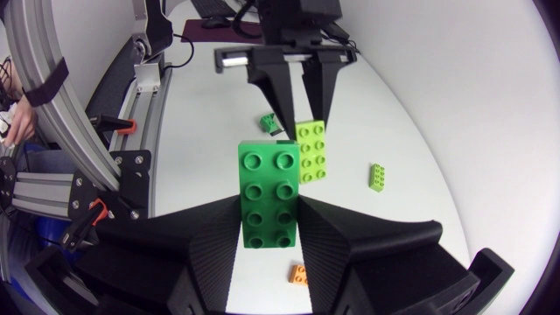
How far is the green brick located at (270, 194) from where the picture was taken? Roughly is fine. Use a full sentence. -> The camera is separated from the green brick located at (270, 194) by 10 centimetres.
The green brick located at (270, 194) width? Roughly is fine. Use a full sentence. -> In reality, the green brick located at (270, 194) is 3 centimetres wide.
